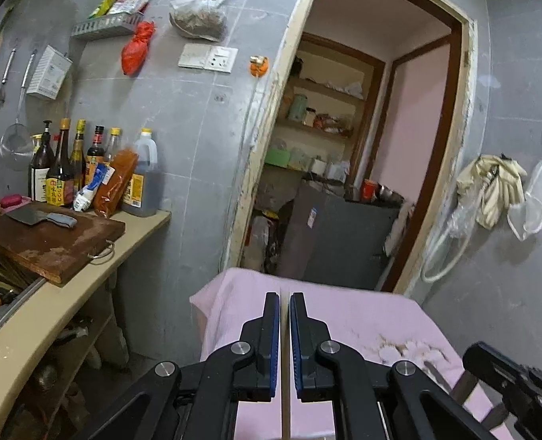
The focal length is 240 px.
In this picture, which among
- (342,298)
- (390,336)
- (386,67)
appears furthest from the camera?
(386,67)

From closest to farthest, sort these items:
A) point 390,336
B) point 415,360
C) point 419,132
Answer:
point 415,360 < point 390,336 < point 419,132

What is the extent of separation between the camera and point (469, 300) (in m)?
0.636

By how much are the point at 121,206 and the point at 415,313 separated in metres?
0.865

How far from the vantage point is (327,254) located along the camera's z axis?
1.218 meters

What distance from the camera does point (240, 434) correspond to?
18.3cm

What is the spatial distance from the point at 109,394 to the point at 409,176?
190.6cm

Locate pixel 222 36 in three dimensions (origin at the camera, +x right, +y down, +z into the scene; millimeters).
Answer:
(-156, -565, 583)

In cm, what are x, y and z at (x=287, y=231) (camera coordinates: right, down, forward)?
(10.9, 8.0, 163.6)

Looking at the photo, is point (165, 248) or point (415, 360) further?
point (165, 248)

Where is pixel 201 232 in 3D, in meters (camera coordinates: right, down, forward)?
(-0.225, 0.038, 0.773)

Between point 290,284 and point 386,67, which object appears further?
point 386,67

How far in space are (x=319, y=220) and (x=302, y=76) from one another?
1.387 m

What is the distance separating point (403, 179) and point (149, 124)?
1367mm

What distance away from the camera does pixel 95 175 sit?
1.987 ft

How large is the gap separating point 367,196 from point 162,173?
1057 millimetres

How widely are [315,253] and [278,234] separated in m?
0.621

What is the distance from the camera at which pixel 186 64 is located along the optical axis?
0.607m

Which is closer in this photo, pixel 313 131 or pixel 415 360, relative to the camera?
pixel 415 360

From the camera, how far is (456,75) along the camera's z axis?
0.687 m

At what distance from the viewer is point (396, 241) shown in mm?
1156

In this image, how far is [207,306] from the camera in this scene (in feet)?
1.540

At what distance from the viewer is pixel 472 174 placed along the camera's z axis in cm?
65.1
